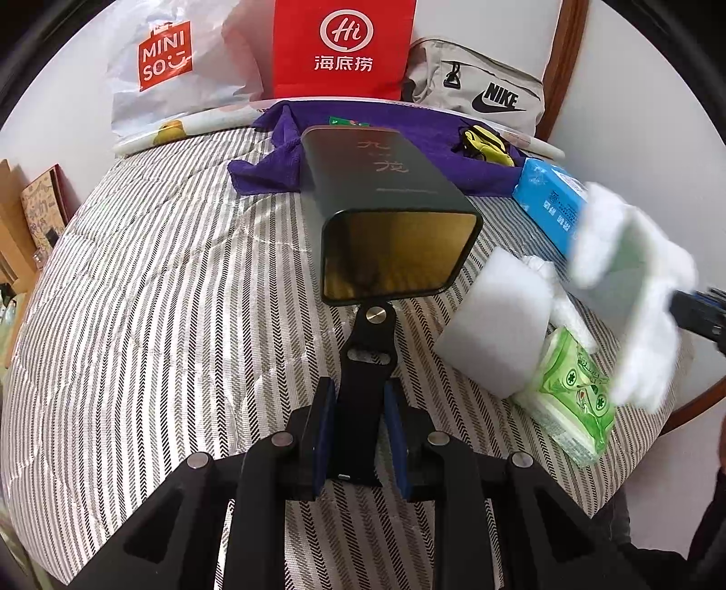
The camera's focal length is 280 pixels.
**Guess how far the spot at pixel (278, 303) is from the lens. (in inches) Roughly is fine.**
about 6 inches

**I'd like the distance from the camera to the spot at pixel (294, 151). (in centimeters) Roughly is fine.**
about 18 centimeters

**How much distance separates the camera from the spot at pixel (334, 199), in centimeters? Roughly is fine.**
about 11 centimeters

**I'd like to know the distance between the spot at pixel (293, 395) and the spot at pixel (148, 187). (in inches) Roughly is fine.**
about 11 inches

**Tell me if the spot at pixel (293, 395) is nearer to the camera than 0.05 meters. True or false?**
false

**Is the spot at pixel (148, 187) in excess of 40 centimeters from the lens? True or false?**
false

